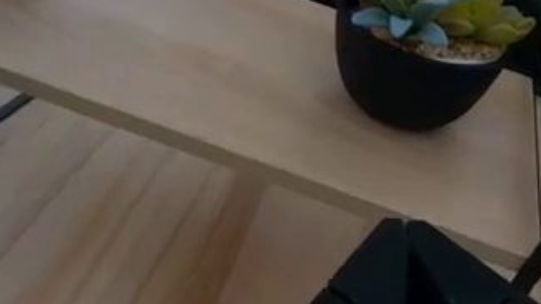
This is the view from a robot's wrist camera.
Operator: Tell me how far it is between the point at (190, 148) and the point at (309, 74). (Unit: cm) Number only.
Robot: 9.8
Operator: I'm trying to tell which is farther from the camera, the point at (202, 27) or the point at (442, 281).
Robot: point at (202, 27)
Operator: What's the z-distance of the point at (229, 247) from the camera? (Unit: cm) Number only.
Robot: 41.9
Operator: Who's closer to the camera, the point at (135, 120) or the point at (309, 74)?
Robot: point at (135, 120)
